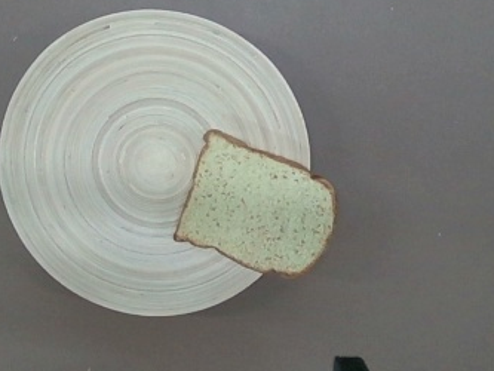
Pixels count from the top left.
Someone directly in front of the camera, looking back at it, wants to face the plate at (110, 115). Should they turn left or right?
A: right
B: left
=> A
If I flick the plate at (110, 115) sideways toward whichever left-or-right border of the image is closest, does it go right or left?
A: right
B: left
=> B
